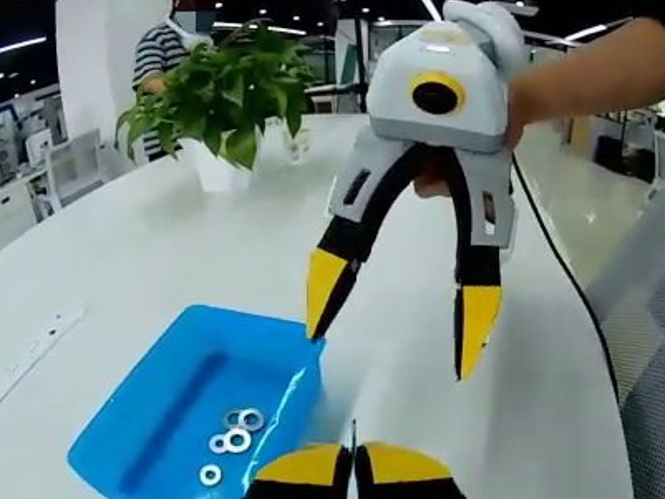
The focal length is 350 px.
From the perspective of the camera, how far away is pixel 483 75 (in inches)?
5.50

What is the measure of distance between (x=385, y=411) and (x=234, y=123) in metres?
0.53

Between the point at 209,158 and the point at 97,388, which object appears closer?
the point at 97,388

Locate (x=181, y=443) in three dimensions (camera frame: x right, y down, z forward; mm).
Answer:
(-112, 137, 208)

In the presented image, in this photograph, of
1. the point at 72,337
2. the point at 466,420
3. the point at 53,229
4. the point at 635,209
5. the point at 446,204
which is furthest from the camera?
the point at 635,209

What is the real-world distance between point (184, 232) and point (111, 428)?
397mm

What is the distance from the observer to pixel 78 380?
259mm

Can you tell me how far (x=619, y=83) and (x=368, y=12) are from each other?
6037 mm

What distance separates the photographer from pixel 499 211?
17.7 centimetres

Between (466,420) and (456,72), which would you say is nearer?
(456,72)

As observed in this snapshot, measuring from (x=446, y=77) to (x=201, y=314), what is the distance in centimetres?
24.1

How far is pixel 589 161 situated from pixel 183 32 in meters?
5.29

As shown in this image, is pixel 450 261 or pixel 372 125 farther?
pixel 450 261

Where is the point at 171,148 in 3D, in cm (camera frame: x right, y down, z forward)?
(-32.0, -20.8, 62.9)

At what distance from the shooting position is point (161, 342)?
0.771 feet

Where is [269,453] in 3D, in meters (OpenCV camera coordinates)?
(-0.037, 0.112, 0.168)

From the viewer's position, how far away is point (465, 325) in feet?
0.53

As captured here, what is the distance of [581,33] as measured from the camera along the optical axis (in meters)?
4.07

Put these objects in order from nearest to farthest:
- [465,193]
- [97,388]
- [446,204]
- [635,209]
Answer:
[465,193] < [97,388] < [446,204] < [635,209]

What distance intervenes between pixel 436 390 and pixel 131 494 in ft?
0.79

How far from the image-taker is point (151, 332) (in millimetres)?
322

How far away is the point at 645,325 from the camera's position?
241 mm

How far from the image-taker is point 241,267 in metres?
0.42
